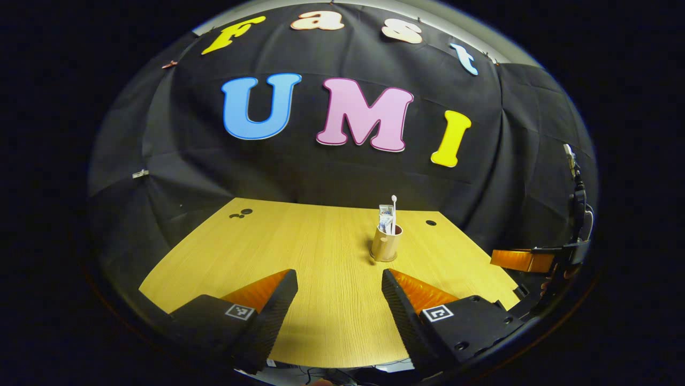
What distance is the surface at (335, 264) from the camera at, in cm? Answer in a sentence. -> The scene depth at the surface at (335, 264) is 43.8 centimetres.
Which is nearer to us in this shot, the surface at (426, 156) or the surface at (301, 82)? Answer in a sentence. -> Between the surface at (426, 156) and the surface at (301, 82), the one more in the foreground is the surface at (301, 82).
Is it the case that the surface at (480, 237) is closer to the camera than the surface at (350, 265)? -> No
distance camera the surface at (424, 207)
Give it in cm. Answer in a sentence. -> In this image, the depth of the surface at (424, 207) is roughly 80.0 centimetres.
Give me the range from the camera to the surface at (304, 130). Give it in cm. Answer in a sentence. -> The surface at (304, 130) lies at roughly 58.5 centimetres from the camera.
